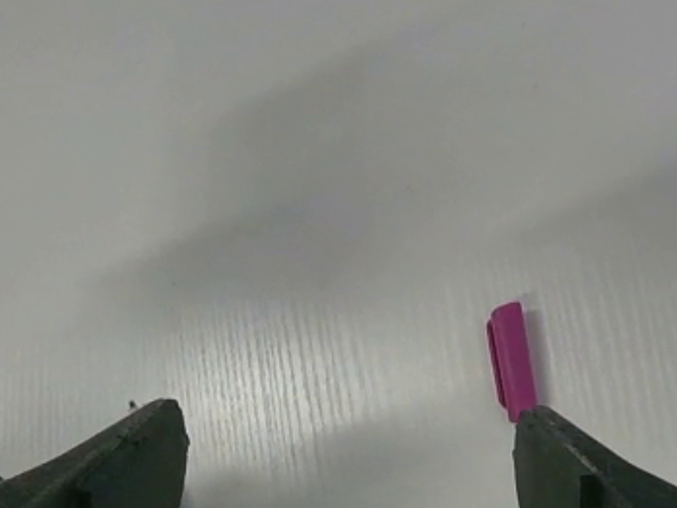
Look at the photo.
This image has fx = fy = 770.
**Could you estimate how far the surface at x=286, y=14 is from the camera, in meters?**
approximately 0.371m

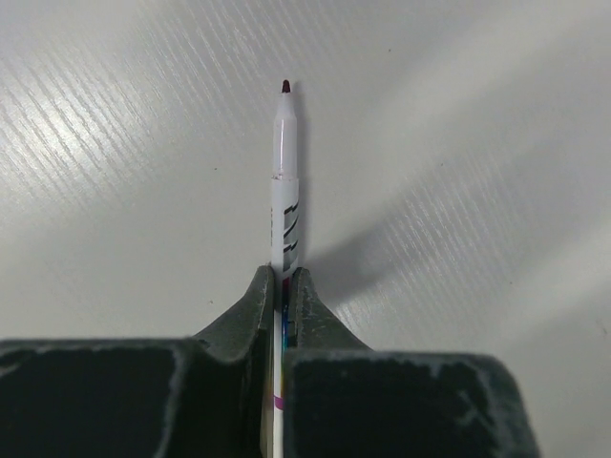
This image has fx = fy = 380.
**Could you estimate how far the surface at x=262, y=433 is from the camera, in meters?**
approximately 0.070m

